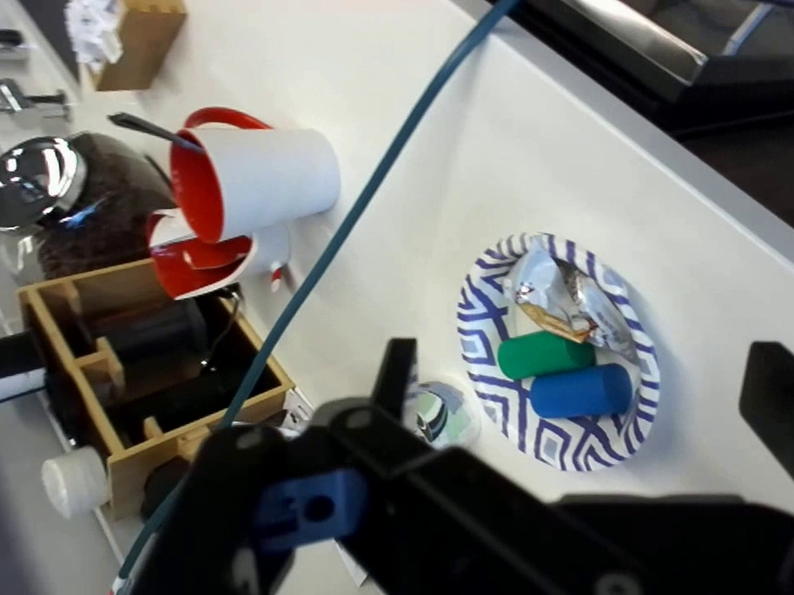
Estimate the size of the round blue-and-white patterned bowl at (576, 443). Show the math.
Real span ~ 14.9 cm
Edge pixels: (506, 238), (608, 466)
Span in pixels = sqrt((608 - 506)**2 + (466 - 238)**2) = 250 px
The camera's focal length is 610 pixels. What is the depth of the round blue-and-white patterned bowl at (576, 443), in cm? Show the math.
Distance = focal length * real span / span in pixels = 610 * 14.9 / 250 = 36.4 cm
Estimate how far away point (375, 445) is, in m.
0.11
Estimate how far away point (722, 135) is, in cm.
42.7
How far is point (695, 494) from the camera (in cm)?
36.7
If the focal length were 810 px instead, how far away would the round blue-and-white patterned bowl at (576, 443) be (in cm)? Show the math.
Distance = focal length * real span / span in pixels = 810 * 14.9 / 250 = 48.3 cm
